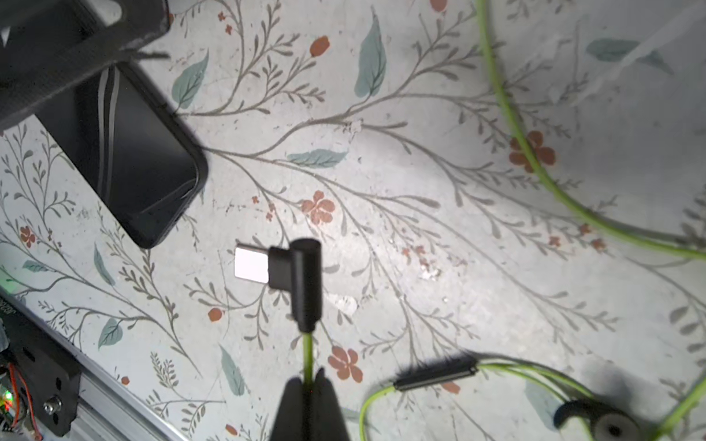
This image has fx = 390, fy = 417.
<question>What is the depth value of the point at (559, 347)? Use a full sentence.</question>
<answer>Along the camera's viewing axis, the point at (559, 347) is 6.4 inches out.</answer>
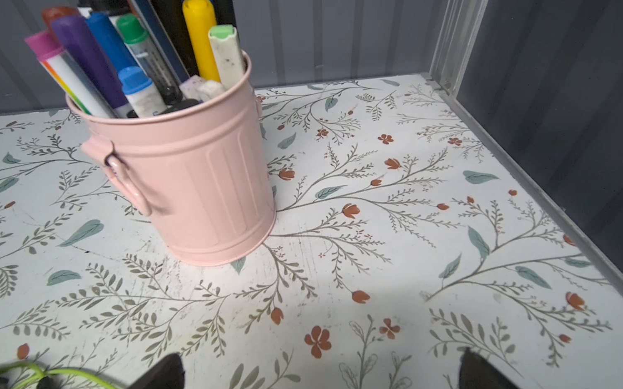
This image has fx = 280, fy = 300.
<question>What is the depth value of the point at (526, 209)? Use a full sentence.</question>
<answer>Along the camera's viewing axis, the point at (526, 209) is 9.2 inches out.</answer>
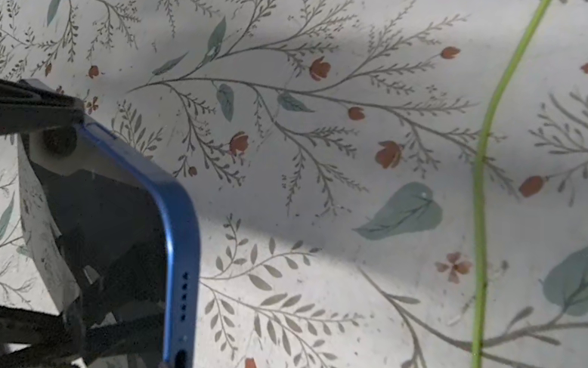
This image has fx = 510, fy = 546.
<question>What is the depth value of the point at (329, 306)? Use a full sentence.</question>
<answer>Along the camera's viewing axis, the point at (329, 306) is 8.5 inches out.</answer>
